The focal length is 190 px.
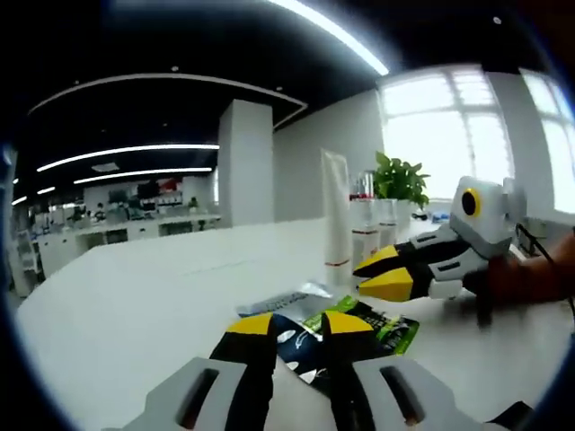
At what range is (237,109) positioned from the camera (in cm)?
242.7

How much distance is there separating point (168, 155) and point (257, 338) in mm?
5531

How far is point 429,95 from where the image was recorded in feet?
5.114

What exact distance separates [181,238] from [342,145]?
2698 mm

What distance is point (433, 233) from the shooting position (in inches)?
6.84

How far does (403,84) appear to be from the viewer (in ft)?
5.821

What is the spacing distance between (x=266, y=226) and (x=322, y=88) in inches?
107.12

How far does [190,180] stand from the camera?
439.5 cm

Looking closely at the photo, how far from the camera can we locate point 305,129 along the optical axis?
10.760 feet

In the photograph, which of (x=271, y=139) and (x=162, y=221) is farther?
(x=271, y=139)

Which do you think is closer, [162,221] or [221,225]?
[162,221]

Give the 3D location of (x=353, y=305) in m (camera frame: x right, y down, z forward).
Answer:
(0.065, 0.090, 0.196)

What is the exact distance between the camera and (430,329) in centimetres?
13.4

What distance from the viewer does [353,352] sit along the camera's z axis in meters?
0.062

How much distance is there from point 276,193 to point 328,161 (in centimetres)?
397.9

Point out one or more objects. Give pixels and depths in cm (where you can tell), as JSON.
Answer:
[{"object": "white table", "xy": [135, 305]}, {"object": "tall white tube", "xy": [336, 212], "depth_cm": 24.7}, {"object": "potted green plant", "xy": [401, 180], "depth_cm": 79.7}]

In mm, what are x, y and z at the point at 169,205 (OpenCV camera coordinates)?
(-3285, -553, 4120)
